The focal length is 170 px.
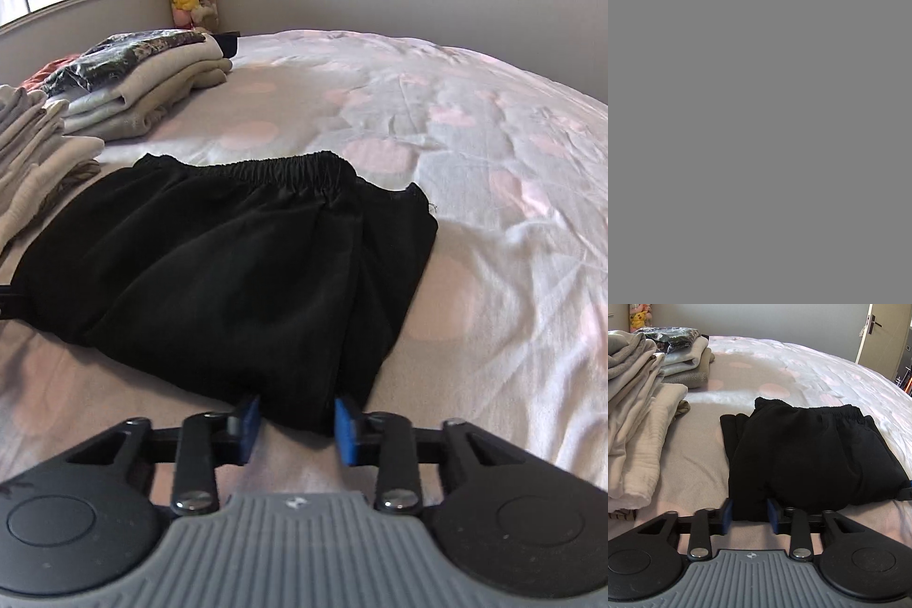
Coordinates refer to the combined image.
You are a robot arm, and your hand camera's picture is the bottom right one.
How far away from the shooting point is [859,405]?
0.422 metres

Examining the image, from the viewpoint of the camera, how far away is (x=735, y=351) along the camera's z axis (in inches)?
24.04

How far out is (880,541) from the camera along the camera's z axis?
57mm

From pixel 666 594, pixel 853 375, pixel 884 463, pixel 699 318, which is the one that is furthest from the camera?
pixel 699 318

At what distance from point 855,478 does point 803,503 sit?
0.227 feet

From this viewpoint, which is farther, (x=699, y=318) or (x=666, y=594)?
(x=699, y=318)

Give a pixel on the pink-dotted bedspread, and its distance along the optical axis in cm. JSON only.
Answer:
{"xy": [797, 374], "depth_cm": 49.5}

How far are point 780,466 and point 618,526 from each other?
0.611 feet

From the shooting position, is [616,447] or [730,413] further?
[730,413]

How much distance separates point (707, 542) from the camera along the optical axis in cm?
6.5

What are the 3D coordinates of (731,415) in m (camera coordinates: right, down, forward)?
(-0.042, -0.061, 0.261)

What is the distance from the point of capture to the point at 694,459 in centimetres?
20.8

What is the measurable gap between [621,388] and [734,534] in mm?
190

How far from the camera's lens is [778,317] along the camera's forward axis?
4.531 ft

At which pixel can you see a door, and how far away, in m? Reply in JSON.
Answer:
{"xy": [872, 334], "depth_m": 1.272}

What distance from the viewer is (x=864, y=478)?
0.177 metres

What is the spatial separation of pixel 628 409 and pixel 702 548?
0.172 m

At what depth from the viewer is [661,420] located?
0.609 ft

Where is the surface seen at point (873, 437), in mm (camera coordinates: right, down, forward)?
(176, -30, 229)
